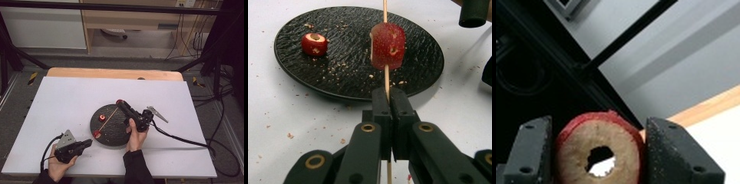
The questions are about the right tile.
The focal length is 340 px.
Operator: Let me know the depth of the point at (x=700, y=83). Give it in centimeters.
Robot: approximately 168.1cm
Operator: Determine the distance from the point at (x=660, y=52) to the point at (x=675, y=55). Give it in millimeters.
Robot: approximately 77mm
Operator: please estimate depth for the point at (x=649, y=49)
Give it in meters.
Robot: approximately 1.703m
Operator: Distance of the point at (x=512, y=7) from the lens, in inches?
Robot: approximately 56.1in
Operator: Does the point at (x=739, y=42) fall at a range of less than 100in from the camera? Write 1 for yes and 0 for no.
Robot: 1
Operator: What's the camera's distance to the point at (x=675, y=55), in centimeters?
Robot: approximately 166.1cm
